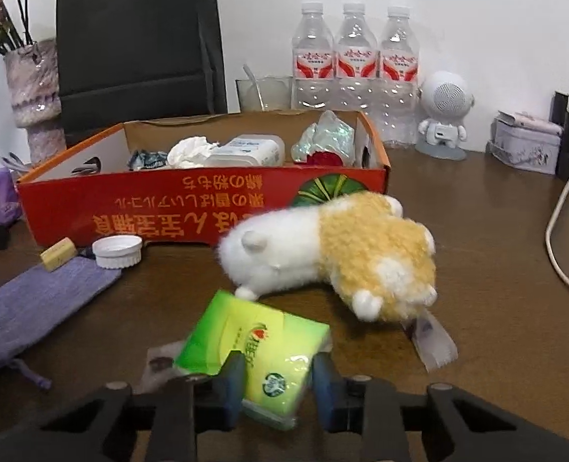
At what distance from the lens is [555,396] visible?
0.13 m

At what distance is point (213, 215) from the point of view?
24.7 cm

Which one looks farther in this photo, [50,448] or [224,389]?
[224,389]

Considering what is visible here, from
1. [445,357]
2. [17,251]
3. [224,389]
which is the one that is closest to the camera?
[224,389]

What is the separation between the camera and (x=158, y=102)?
16.04 inches

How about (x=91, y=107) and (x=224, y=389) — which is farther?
(x=91, y=107)

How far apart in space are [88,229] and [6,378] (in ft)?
0.44

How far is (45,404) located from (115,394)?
0.347 feet

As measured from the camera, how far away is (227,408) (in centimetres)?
8.5

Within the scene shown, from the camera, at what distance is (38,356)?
0.546ft

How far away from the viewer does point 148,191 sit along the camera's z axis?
24.0cm

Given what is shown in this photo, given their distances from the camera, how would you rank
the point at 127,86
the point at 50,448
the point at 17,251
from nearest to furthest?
the point at 50,448, the point at 17,251, the point at 127,86

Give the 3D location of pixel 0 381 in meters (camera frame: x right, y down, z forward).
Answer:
(-0.158, 0.078, 0.149)

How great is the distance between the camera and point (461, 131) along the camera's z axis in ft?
1.40

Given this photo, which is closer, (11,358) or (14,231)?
(11,358)

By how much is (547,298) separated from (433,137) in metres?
0.29

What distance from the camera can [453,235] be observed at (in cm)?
26.3

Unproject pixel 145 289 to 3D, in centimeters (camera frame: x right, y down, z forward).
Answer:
(-8.7, 3.5, 21.9)

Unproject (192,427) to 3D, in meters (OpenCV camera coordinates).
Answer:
(-0.019, 0.040, 0.066)

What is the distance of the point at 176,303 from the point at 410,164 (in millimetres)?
307

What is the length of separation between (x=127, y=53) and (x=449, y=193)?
389 millimetres

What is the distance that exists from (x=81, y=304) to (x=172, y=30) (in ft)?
1.07

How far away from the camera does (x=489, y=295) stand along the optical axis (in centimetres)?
19.8
